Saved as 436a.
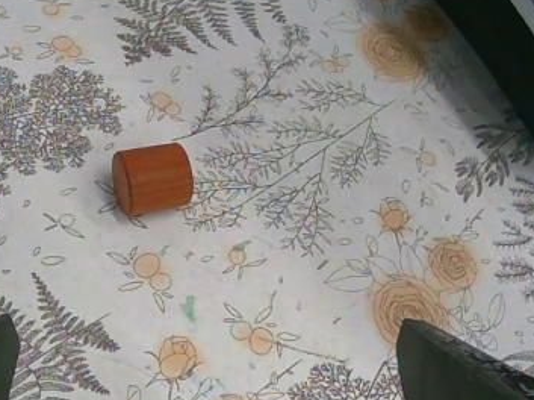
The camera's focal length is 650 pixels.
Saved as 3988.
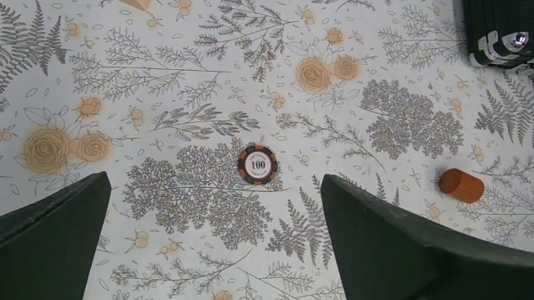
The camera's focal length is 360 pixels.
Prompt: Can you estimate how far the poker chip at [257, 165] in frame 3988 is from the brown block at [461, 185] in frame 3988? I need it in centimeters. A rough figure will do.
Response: 21 cm

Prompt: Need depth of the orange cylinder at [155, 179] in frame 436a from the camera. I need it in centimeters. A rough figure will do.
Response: 28 cm

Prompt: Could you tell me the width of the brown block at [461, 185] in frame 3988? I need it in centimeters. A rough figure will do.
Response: 3 cm

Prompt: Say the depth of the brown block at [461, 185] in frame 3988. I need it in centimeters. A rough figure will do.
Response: 37 cm

